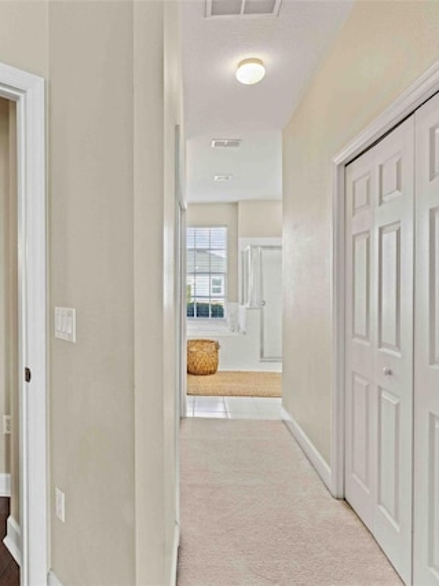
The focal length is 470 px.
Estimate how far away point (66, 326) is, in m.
1.759
